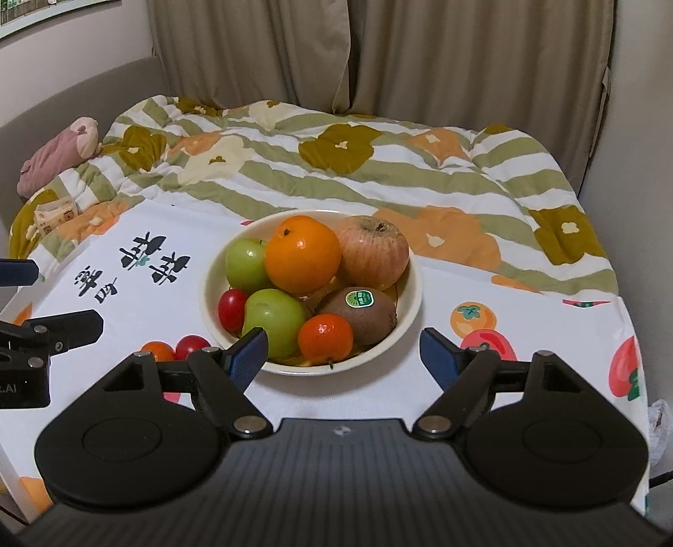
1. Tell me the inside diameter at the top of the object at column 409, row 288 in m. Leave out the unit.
0.19
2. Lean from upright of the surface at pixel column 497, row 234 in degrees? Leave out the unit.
83
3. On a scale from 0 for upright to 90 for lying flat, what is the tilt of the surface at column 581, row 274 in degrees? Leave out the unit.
61
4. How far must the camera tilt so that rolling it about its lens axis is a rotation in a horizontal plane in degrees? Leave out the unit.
45
